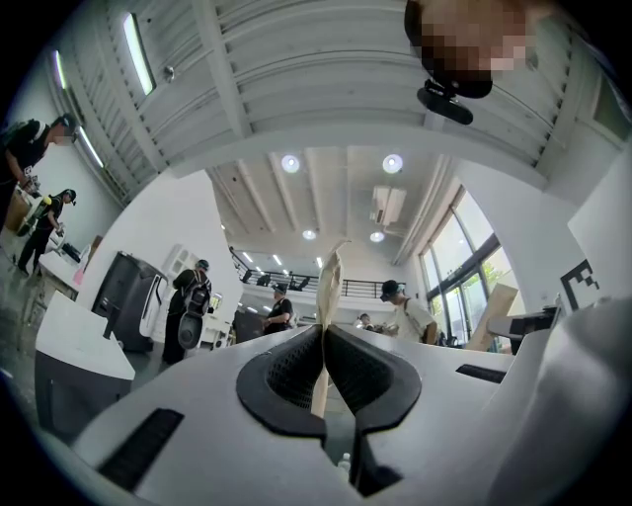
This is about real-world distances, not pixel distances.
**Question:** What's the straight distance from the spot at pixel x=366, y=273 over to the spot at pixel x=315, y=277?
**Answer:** 2.55 m

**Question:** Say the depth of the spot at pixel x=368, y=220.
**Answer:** 6.27 m

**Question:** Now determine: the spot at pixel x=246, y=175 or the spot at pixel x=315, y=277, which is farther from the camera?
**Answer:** the spot at pixel x=315, y=277

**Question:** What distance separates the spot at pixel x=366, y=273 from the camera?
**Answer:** 6.60 m

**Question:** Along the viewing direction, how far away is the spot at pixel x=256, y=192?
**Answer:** 6.05 m

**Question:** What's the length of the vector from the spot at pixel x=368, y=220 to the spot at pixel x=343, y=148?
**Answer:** 3.16 m

